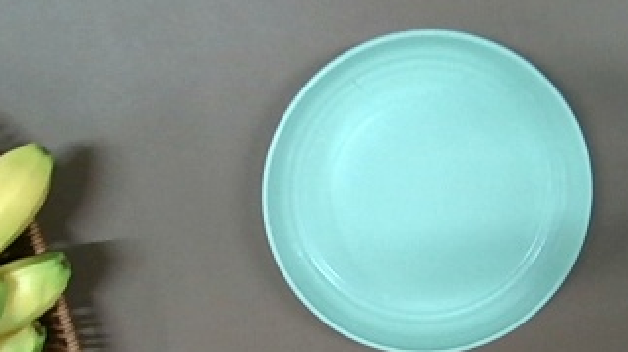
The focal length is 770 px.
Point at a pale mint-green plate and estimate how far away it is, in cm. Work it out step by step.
Location: (428, 189)
Opposite edges: (311, 308), (542, 77)
Size in pixels = √((542 - 311)² + (308 - 77)²) = 327 px
Actual size ≈ 19.9 cm
Distance = focal length · actual size / size in pixels = 770 · 19.9 / 327 = 46.9 cm
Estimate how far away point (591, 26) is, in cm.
45.4
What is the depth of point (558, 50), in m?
0.459
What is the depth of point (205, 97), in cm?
46.7
